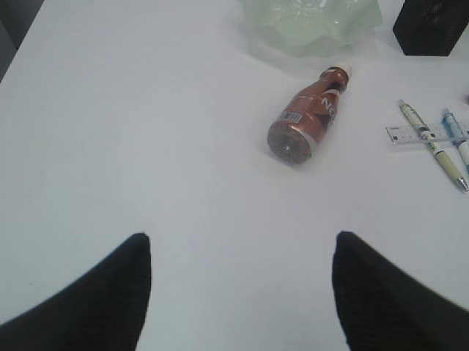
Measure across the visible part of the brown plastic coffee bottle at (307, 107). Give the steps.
Actual size ≈ 5.2 cm
Endpoints: (294, 96), (329, 124)
Apparent size = √((329 - 294)² + (124 - 96)²) = 45 px
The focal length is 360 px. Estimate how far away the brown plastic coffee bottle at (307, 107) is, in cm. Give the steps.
Depth = focal length · actual size / apparent size = 360 · 5.2 / 45 = 41.6 cm
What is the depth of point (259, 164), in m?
0.42
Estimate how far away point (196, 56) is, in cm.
54.0
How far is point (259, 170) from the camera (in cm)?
41.8
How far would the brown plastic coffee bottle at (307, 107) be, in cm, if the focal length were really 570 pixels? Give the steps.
Depth = focal length · actual size / apparent size = 570 · 5.2 / 45 = 65.9 cm
